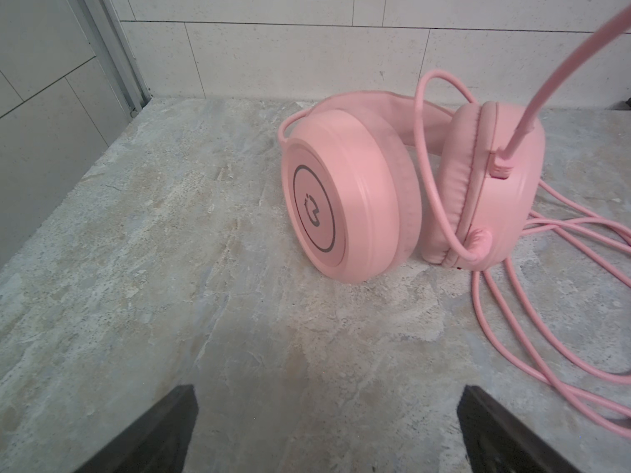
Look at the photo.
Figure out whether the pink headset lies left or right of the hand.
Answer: right
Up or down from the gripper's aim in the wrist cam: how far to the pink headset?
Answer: up 0.050 m
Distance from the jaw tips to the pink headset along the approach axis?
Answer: 0.079 m
